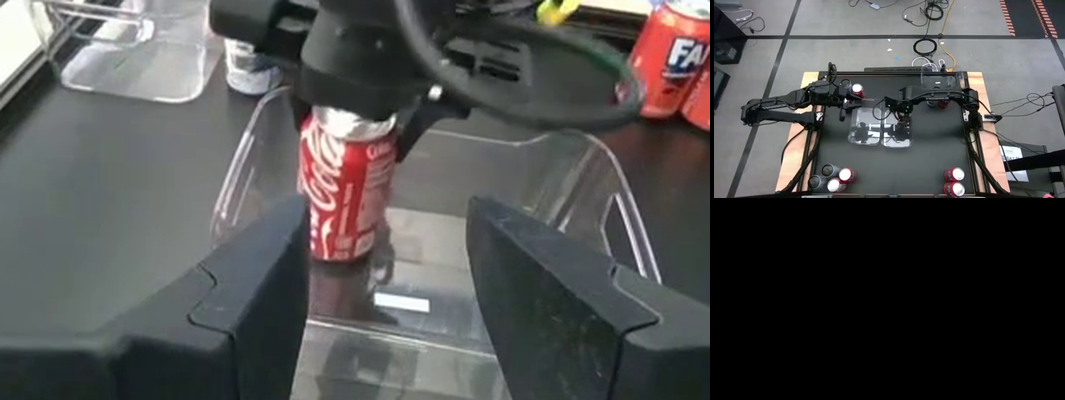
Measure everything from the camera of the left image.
Question: How far is the red soda can at <347, 192> displaced sideways from the gripper fingers? In cm, please.
Answer: 1.4 centimetres to the left

Question: Would a 50 centimetres advance of the TCP along its approach vector fall short of the red soda can at <347, 192>?
Answer: no

